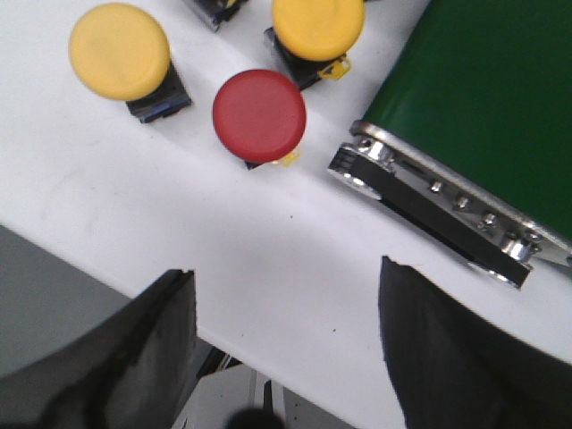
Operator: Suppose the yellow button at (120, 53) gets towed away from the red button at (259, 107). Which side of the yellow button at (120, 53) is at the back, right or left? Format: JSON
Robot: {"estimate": "right"}
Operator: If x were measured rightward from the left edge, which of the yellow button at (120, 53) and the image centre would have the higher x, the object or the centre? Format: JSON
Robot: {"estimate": "the centre"}
